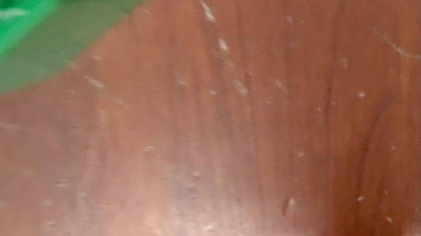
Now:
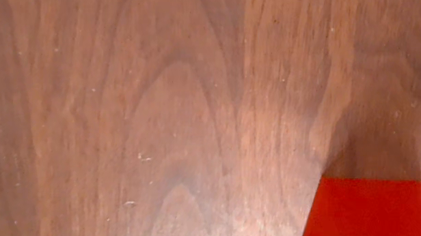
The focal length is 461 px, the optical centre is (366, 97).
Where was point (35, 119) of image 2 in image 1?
out of view
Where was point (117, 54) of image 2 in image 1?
out of view
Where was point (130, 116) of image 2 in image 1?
out of view
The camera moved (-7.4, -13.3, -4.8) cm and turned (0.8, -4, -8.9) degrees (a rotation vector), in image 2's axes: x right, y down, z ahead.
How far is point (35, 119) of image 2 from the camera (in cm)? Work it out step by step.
In image 1: out of view, so can't triangulate
Depth ≈ 14.2 cm
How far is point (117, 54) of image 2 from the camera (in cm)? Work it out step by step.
In image 1: out of view, so can't triangulate
Depth ≈ 13.7 cm
